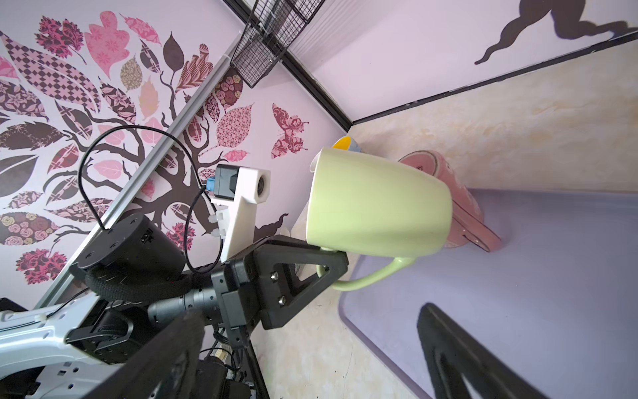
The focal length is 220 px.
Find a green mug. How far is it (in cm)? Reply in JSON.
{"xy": [379, 208], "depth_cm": 16.3}
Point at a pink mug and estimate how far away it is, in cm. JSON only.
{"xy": [468, 230], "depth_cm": 27.0}
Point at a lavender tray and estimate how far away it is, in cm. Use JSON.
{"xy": [543, 298], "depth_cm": 23.3}
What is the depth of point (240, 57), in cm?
70.5
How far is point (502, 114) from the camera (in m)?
0.39
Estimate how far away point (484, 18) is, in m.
0.41
